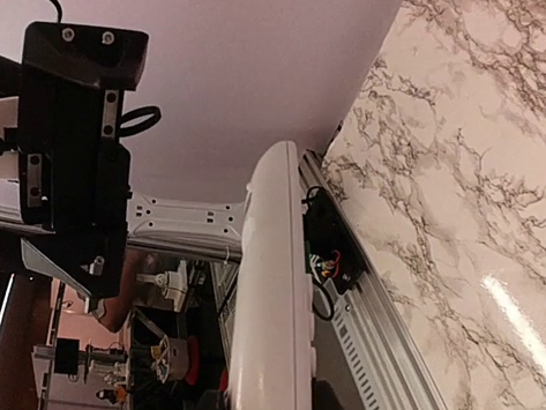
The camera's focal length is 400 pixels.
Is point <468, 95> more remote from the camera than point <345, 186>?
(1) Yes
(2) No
(2) No
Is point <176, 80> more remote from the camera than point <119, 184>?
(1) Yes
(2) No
(1) Yes
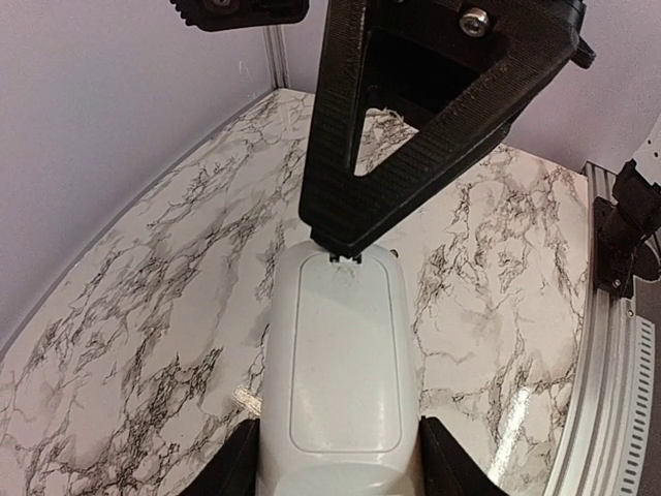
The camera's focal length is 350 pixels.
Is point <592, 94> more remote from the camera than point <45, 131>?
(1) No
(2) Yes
(2) Yes
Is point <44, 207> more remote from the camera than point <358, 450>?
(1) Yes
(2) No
(1) Yes
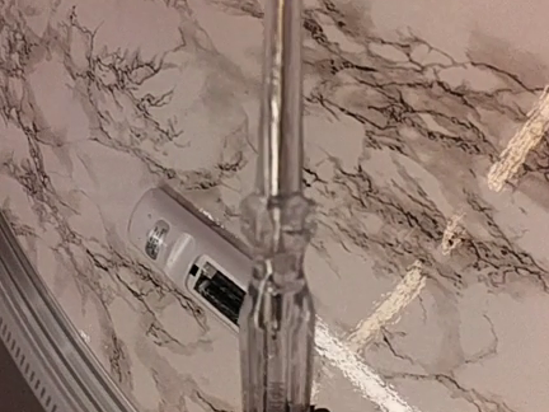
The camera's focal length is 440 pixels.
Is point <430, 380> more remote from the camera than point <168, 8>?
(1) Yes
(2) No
(2) No
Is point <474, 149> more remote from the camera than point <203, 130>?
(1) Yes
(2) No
(2) No
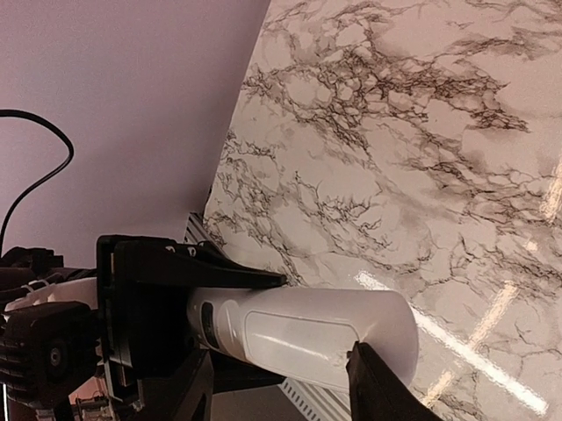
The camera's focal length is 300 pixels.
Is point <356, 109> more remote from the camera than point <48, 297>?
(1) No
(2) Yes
(2) Yes
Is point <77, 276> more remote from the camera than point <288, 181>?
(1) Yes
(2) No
(2) No
